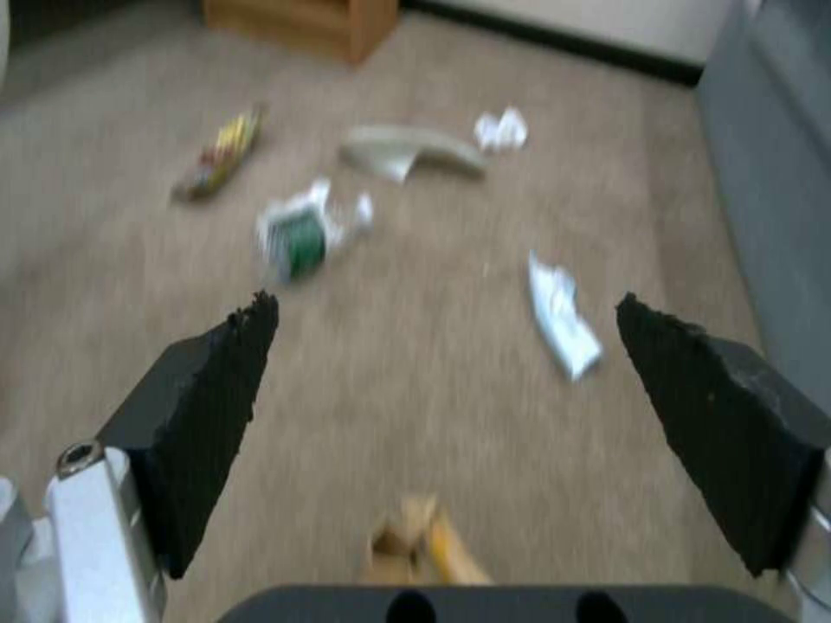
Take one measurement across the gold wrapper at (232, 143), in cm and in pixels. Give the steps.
Physical size ≈ 18.3 cm
Edges: (187, 201), (260, 109)
Apparent size = √((260 − 187)² + (201 − 109)²) = 117 px
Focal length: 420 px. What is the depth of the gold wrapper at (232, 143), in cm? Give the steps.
Depth = focal length × physical size ÷ apparent size = 420 × 18.3 ÷ 117 = 65.7 cm
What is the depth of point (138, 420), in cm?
7.7
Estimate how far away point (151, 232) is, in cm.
59.5
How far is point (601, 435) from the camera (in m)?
0.472
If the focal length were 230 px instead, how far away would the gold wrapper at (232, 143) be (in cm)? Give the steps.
Depth = focal length × physical size ÷ apparent size = 230 × 18.3 ÷ 117 = 36.0 cm
